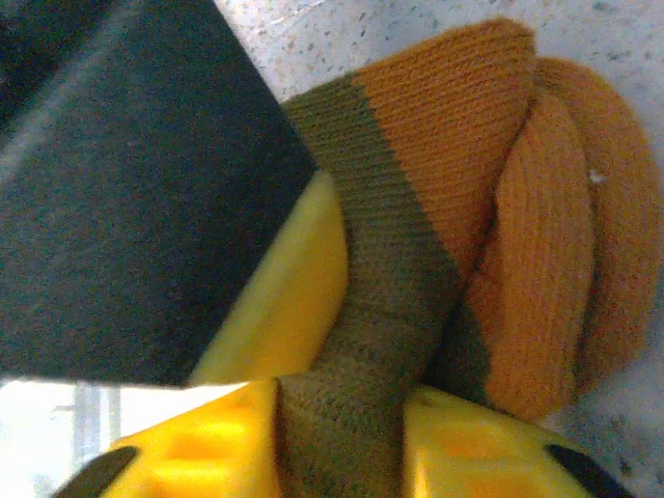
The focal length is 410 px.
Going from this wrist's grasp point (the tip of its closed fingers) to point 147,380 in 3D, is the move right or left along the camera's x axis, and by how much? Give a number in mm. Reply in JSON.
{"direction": "left", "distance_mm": 27}

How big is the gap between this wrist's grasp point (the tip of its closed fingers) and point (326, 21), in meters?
0.140

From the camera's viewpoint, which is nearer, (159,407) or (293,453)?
(293,453)

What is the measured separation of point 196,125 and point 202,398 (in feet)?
0.467

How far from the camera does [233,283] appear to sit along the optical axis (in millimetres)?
61

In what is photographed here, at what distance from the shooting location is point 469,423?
0.071m

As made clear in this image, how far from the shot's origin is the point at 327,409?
0.076m

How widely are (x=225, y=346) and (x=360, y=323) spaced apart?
0.027 meters

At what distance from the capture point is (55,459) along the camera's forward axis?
27.9 centimetres

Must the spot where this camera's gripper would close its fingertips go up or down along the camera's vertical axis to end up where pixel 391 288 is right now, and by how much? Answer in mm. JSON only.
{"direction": "up", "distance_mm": 28}

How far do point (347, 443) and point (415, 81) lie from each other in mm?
69

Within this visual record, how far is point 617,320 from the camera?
2.69 inches

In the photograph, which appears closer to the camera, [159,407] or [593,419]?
[593,419]

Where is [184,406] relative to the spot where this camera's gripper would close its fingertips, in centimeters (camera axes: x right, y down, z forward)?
(-6.7, 3.2, 8.3)

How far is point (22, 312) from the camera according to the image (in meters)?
0.046

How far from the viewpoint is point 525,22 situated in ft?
0.328

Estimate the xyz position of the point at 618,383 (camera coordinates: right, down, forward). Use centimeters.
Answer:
(5.3, 2.4, 7.5)

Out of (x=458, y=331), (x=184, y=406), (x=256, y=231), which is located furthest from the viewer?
(x=184, y=406)

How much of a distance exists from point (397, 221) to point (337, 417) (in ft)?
0.125

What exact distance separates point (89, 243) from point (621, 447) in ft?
0.305

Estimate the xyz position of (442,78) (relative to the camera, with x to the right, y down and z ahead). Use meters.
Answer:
(0.021, -0.033, 0.077)

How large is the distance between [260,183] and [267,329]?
23 millimetres

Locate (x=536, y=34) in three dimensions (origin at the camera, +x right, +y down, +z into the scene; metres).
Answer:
(0.049, -0.053, 0.098)

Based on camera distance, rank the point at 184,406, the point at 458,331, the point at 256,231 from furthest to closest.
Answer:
the point at 184,406, the point at 458,331, the point at 256,231

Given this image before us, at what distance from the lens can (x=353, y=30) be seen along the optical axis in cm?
14.4

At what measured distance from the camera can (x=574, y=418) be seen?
0.258ft

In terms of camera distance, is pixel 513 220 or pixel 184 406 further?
pixel 184 406
